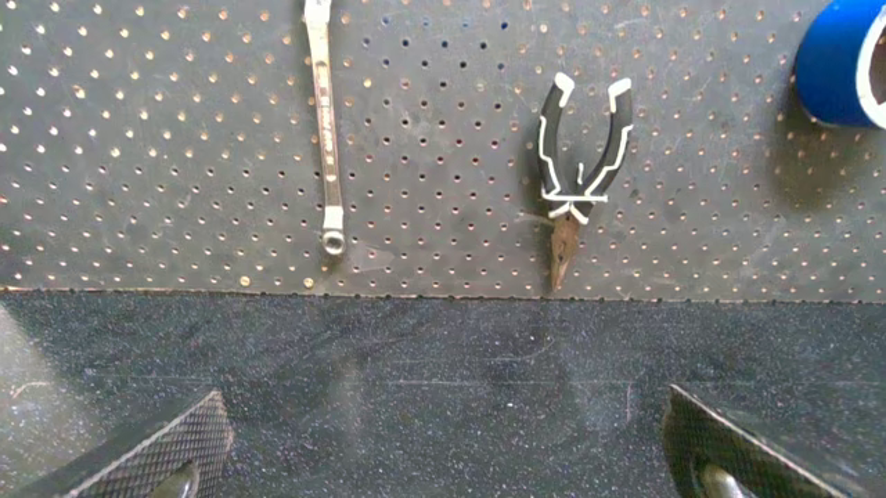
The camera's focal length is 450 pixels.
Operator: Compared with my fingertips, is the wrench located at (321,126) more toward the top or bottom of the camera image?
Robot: Top
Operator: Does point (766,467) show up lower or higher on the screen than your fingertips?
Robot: Lower
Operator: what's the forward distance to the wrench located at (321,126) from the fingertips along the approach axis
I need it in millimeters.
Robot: 237 millimeters
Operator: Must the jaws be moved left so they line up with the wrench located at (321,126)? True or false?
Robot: True
